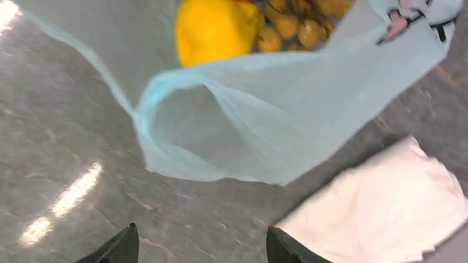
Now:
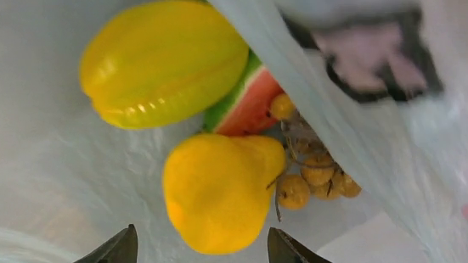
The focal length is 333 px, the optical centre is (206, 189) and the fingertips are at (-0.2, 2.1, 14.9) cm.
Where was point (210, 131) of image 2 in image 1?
out of view
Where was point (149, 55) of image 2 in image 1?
out of view
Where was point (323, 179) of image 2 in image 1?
[291, 30]
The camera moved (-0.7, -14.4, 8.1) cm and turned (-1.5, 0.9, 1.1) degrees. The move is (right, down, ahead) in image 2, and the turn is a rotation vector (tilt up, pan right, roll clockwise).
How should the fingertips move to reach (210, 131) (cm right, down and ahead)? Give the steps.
Match in image 1: out of view, so can't triangulate
Depth ≈ 21.5 cm
Right of the camera = (x - centre x) × depth / focal length = (210 - 206) × 21.5 / 333 = 0.3 cm
Down from the camera = (y - centre y) × depth / focal length = (131 - 189) × 21.5 / 333 = -3.7 cm
From the fingertips = (right, down, depth) - fingertips = (0.3, -3.7, 21.5) - (-0.2, 2.1, 14.9) = (0.5, -5.8, 6.6) cm
Would the fingertips close on that exact spot? no
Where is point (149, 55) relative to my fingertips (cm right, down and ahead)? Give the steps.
Match in image 1: out of view, so can't triangulate
Depth ≈ 16.8 cm
Right of the camera = (x - centre x) × depth / focal length = (149 - 206) × 16.8 / 333 = -2.9 cm
Down from the camera = (y - centre y) × depth / focal length = (55 - 189) × 16.8 / 333 = -6.8 cm
From the fingertips = (right, down, depth) - fingertips = (-2.9, -6.8, 16.8) - (-0.2, 2.1, 14.9) = (-2.7, -8.9, 1.9) cm
Would the fingertips close on that exact spot? no
